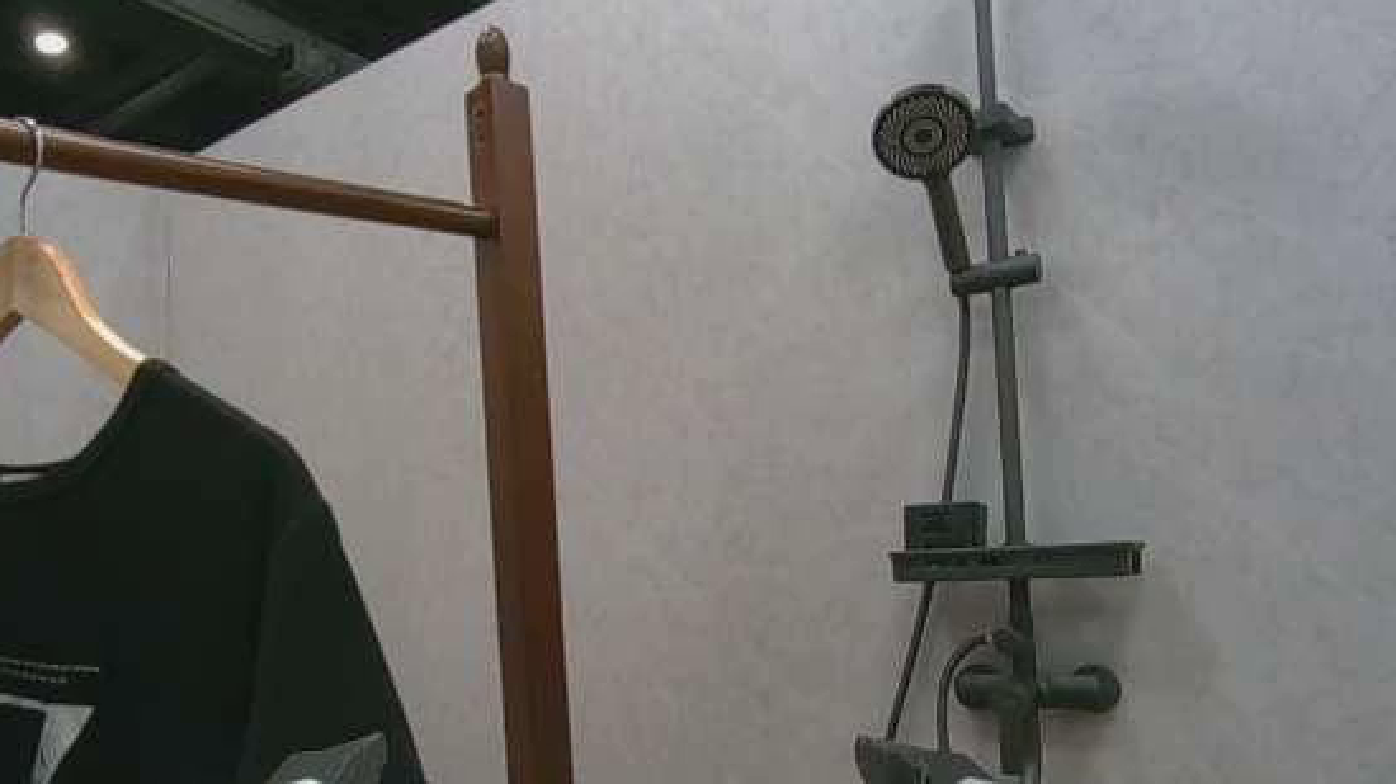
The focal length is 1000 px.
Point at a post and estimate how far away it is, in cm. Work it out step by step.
Pixel: (498, 102)
Edges: (485, 436), (549, 432)
Size in the image = sqrt((549 - 485)**2 + (436 - 432)**2) = 64 px
True size ~ 4.9 cm
Distance from the camera = focal length * true size / size in the image = 1000 * 4.9 / 64 = 76.6 cm
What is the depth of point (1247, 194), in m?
1.143
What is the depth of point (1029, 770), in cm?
120.1
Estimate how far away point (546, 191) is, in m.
1.770
